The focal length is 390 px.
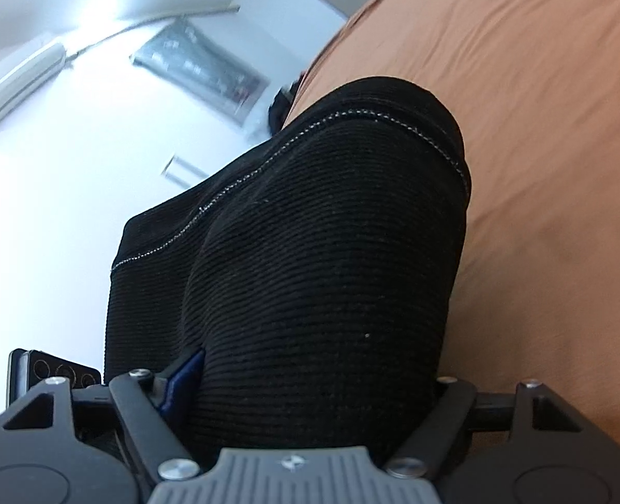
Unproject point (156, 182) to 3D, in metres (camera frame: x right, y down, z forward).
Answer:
(-0.887, -0.407, 2.112)

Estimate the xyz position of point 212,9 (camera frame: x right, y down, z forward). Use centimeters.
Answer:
(-93.9, -238.7, 320.4)

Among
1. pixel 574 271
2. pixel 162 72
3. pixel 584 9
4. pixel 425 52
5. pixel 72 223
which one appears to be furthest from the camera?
pixel 162 72

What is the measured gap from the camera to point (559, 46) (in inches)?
12.06

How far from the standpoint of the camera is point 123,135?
6.893 ft

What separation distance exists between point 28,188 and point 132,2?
1.795 m

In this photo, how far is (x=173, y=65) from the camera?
2598 millimetres

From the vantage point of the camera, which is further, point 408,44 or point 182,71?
point 182,71

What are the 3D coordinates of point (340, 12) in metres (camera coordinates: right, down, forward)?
(0.301, -2.346, 3.283)

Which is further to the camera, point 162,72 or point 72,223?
point 162,72

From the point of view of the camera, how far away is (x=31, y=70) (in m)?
1.744

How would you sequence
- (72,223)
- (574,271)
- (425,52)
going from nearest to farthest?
(574,271) < (425,52) < (72,223)

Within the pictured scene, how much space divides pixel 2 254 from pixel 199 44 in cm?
234.9

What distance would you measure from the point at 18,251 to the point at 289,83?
9.022 feet

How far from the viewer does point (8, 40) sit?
1665 mm

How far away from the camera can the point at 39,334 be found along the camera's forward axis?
1.389 metres

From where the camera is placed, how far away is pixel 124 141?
2.089 meters

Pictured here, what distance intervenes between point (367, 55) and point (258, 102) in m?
2.350

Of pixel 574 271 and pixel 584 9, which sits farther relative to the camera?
pixel 584 9

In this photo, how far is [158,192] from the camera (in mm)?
2086

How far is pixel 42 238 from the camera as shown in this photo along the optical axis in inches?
61.88

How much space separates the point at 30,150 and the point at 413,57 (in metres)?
2.048

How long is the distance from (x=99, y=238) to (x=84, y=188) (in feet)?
1.040
